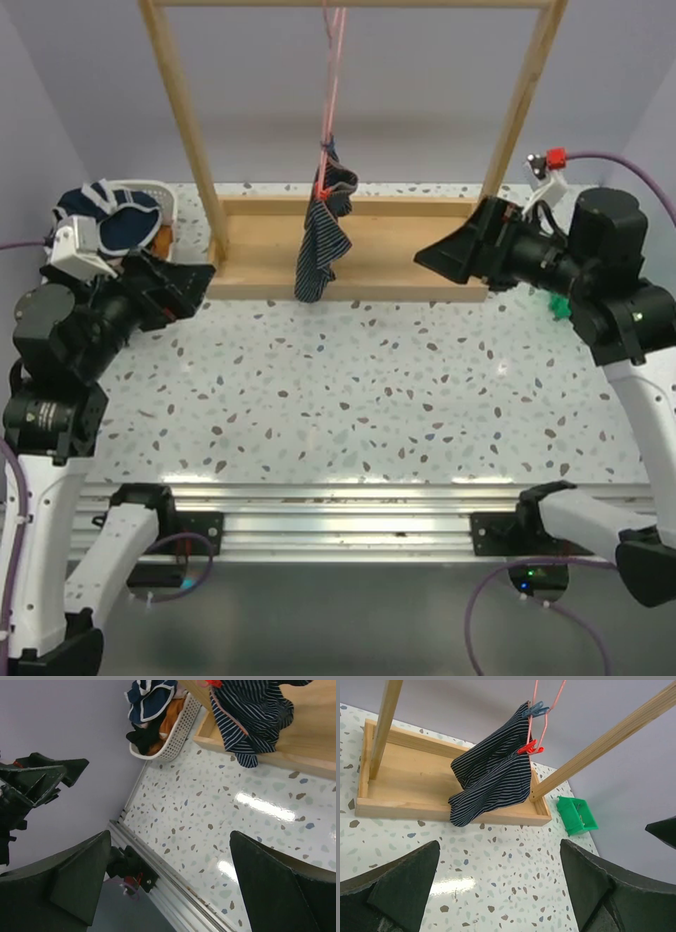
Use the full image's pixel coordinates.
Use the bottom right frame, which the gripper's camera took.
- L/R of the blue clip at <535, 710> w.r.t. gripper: Right
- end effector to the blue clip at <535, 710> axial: 31.2 cm
